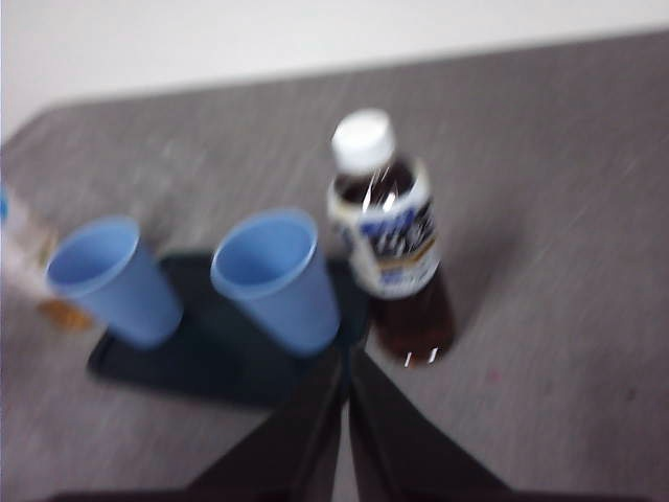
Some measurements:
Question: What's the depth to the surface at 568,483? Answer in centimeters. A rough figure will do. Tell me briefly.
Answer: The camera sees the surface at 568,483 at a depth of 30 cm.

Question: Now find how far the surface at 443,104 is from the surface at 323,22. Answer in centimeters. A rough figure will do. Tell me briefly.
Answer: Measured in 3D, the distance from the surface at 323,22 to the surface at 443,104 is 24 cm.

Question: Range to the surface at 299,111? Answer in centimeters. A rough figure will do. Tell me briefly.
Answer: From the viewpoint of this photo, the surface at 299,111 is 70 cm away.

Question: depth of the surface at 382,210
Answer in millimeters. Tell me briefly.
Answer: The surface at 382,210 lies at roughly 247 mm from the camera.

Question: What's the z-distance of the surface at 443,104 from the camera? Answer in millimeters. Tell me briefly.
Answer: The camera is separated from the surface at 443,104 by 614 mm.

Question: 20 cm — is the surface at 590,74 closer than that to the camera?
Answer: Nope

